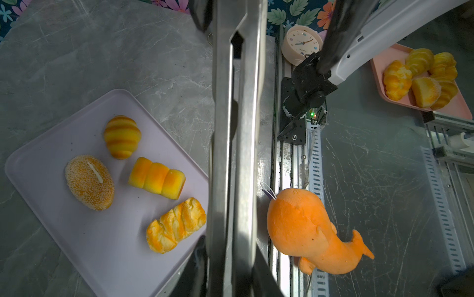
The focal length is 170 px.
Swinging the camera left or right would put the speckled bun closer to the centre of view. Which is it?
left

Would a gripper nudging the striped croissant straight to the image's vertical midline push it right or left?
right

